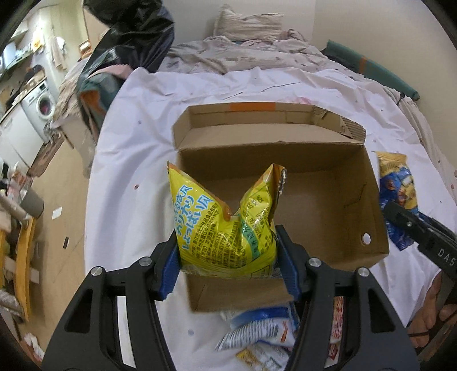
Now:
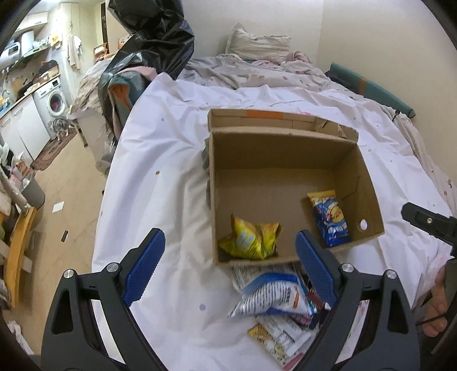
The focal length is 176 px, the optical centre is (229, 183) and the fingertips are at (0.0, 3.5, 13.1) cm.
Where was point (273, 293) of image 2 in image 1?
[259, 332]
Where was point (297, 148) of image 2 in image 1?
[290, 155]
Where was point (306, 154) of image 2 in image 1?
[301, 159]
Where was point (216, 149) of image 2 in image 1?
[187, 166]
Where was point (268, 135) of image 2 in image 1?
[252, 146]
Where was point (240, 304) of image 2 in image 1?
[227, 338]
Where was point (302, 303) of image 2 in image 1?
[290, 337]
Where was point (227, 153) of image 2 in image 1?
[205, 166]
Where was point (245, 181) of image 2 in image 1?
[231, 193]
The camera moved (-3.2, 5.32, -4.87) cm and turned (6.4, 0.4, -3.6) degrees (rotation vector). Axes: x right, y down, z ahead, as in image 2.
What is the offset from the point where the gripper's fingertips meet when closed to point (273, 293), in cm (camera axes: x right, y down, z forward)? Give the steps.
Match in image 1: (259, 332)
Lens distortion: too large to triangulate
Depth ≈ 17.5 cm
Right of the camera ≈ 5.2 cm
Down from the camera ≈ 13.2 cm
From the fingertips = (right, down, depth) - fingertips = (5.2, 13.2, 17.5) - (0.0, 3.5, 13.1) = (5.2, 9.7, 4.4) cm
Between the fingers? no
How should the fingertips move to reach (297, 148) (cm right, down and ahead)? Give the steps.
Match in image 1: (290, 155)
Lens distortion: small
Corrected for the turn = (290, 155) rotated by (-6.4, -0.4, 3.6) degrees = (289, 179)
Disparity in y = 179 - 148 = 31 px
Pixels from centre = 179 - 183 = -4 px
Depth = (focal length × move down - pixels from centre × move ahead) / disparity = (176 × 5.32 - (-4) × (-4.87)) / 31 = (936.32 - 19.48) / 31 = 916.84 / 31 = 29.6 cm
Right of the camera ≈ 12.1 cm
Down from the camera ≈ -6.2 cm
From the fingertips = (right, down, depth) - fingertips = (12.1, -6.2, 29.6) - (0.0, 3.5, 13.1) = (12.1, -9.7, 16.5) cm
Between the fingers? no
